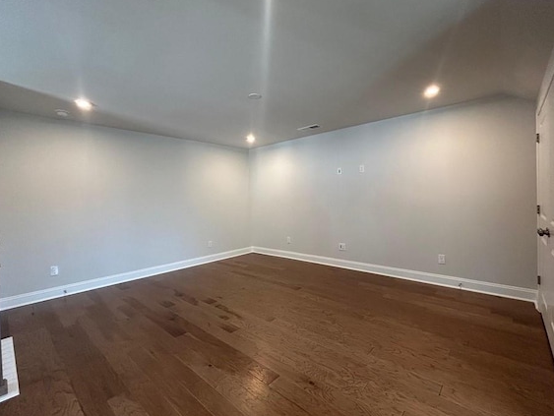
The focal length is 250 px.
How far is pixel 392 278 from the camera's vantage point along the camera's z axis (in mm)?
3730

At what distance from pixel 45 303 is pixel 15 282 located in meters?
0.43

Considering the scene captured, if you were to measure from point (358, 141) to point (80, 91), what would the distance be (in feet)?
12.3

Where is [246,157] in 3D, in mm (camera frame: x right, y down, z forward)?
(-710, -1183, 5891)

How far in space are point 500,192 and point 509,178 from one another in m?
0.18

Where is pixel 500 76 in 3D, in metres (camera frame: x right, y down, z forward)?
(2.18, -1.29, 2.40)

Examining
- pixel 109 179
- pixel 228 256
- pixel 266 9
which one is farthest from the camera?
pixel 228 256

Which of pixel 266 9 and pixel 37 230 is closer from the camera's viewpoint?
pixel 266 9

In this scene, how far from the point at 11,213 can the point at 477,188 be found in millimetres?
5781

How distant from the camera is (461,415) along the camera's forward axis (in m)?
1.40

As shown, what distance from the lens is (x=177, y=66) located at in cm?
218

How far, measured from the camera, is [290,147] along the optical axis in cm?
516

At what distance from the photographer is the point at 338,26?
5.58 feet

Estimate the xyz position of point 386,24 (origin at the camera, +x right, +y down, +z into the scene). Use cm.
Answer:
(74, -125, 168)

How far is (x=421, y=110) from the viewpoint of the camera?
347 centimetres

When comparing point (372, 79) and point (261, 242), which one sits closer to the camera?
point (372, 79)

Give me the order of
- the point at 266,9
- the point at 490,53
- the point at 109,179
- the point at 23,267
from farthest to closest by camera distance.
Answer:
the point at 109,179, the point at 23,267, the point at 490,53, the point at 266,9

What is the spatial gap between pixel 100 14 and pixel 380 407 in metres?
2.93

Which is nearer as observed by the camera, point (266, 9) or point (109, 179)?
point (266, 9)

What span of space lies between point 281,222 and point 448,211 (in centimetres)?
300

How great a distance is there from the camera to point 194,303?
9.93ft

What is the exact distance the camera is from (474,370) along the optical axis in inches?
69.0

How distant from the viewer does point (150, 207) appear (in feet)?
14.1
